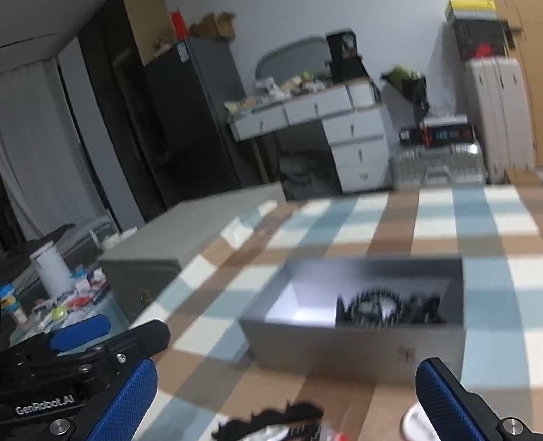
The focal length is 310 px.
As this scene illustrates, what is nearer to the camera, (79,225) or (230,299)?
(230,299)

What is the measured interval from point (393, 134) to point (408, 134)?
33.0cm

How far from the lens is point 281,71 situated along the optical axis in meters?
2.07

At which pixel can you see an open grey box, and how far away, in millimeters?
[356, 347], 202 millimeters

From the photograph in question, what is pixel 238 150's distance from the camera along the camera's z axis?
7.003 feet

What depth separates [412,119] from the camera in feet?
5.94

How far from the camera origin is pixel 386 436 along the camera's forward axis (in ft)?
0.54

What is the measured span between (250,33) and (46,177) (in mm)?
2461

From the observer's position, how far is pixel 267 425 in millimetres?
198

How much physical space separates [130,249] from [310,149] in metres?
1.74

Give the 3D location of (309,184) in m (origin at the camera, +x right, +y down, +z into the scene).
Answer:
(0.249, -0.244, 2.056)

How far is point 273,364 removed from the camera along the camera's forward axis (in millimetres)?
260

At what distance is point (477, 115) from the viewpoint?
4.444 feet

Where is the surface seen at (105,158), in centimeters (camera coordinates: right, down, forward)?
(-164.4, -66.9, 275.2)

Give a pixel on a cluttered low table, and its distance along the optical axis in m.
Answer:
[68,307], 0.860 m

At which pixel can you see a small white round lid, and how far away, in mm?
(419, 428), 157 mm

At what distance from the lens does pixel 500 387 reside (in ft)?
0.52

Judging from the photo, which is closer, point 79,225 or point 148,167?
point 79,225

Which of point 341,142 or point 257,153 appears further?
point 257,153

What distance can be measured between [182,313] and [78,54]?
322.5cm
